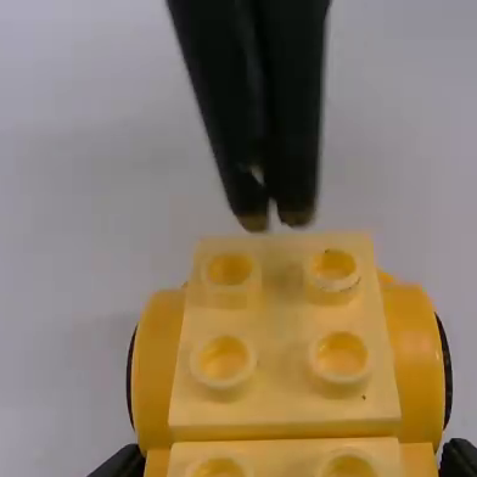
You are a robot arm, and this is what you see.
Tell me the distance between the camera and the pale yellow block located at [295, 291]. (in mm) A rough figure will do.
About 73 millimeters.

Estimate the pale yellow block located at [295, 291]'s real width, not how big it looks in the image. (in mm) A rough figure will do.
Probably around 31 millimeters.

